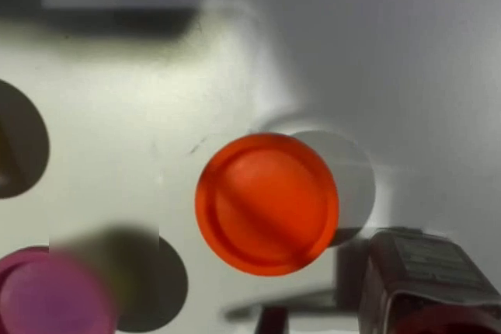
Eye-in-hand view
Suppose the orange cup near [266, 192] is pushed on its right side, camera view. Does it slide toward the magenta lid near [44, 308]?
=> Yes.
A box must be placed so both the orange cup and the magenta lid are to its right in the image. Which one should it sit just beside, the orange cup or the magenta lid?
=> The magenta lid.
